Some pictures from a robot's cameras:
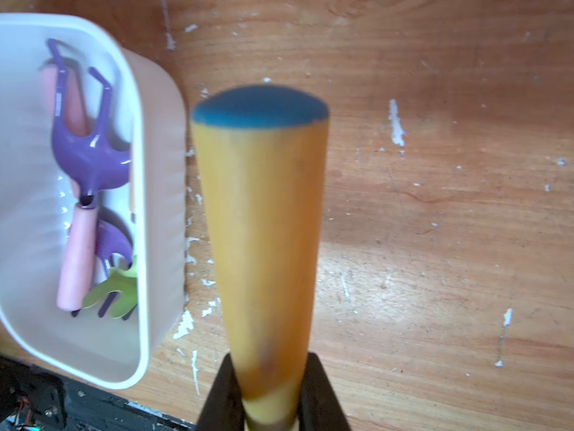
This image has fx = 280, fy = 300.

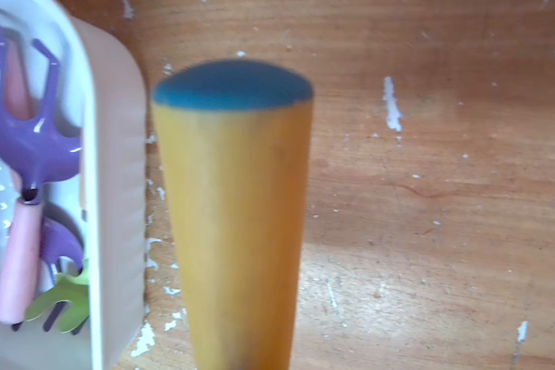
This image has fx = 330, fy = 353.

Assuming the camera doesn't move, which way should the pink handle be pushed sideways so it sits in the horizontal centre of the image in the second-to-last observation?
Right.

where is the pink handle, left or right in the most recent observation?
Left.

